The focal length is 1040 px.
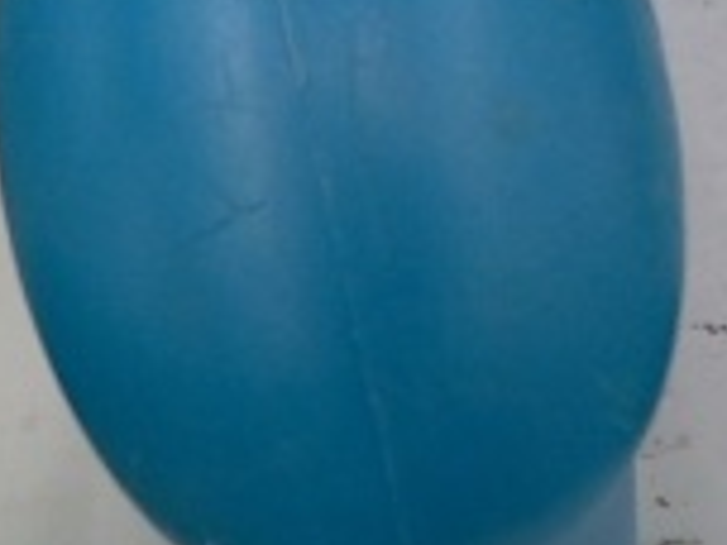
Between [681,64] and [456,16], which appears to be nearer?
[456,16]

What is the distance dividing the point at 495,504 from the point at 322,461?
1.2cm

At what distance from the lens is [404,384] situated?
6.8 centimetres

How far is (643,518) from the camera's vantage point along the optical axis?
0.218 m

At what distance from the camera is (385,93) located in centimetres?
6.4

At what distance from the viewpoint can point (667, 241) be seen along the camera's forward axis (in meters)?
0.076

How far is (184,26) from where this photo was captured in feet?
0.212

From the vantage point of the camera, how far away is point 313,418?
6.9 cm

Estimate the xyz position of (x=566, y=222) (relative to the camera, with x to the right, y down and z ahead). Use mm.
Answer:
(13, -3, 68)

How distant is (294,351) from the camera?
0.221ft

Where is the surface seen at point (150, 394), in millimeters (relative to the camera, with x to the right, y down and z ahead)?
(-15, 8, 70)

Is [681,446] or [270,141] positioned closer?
[270,141]

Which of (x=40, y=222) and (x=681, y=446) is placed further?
(x=681, y=446)

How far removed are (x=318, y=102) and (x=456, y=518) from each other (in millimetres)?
30

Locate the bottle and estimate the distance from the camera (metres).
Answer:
(327, 188), 0.065 metres

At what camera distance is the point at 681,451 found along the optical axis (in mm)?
226

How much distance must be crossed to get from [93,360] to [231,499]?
0.045 ft
